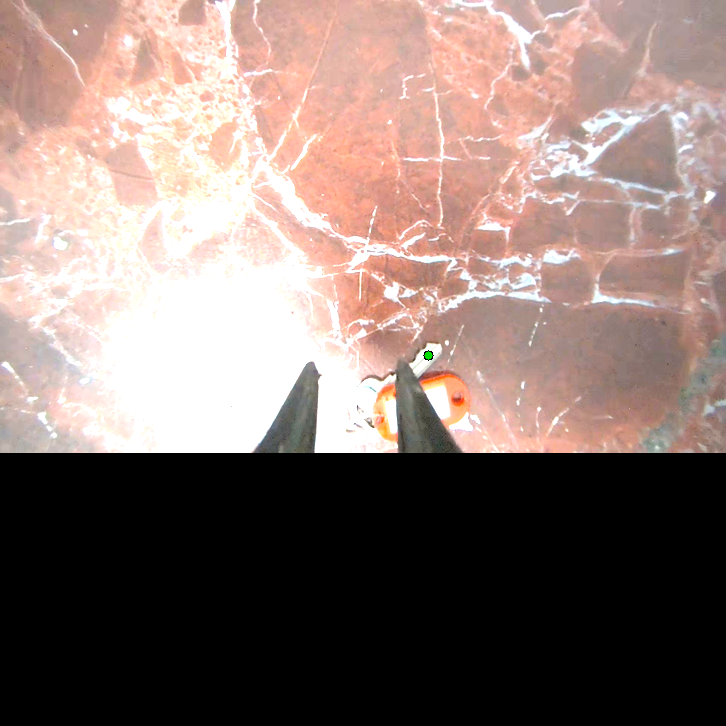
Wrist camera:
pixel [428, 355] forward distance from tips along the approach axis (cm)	2.6
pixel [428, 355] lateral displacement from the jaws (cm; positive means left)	-3.9
